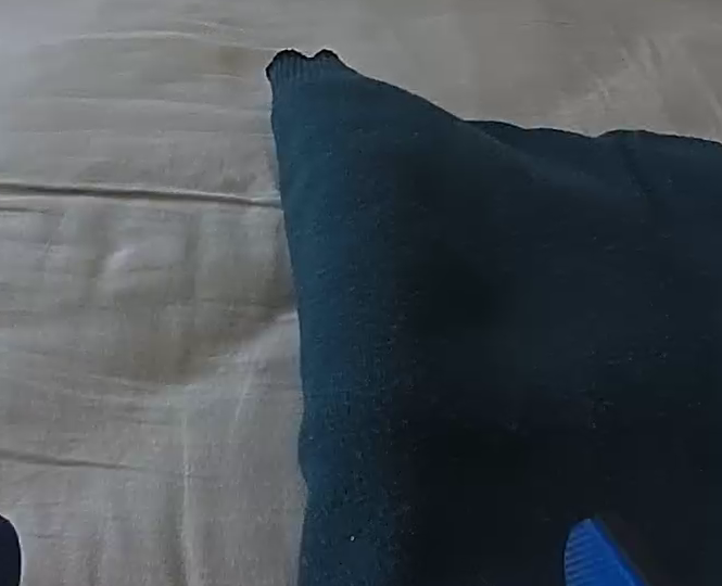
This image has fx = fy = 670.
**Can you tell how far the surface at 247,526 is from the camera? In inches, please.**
8.1

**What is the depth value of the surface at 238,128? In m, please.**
0.333

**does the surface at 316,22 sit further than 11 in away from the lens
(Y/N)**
Y

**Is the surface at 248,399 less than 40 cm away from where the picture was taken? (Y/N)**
Y

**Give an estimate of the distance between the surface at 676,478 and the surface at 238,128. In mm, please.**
261

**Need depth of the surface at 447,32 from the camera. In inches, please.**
16.9

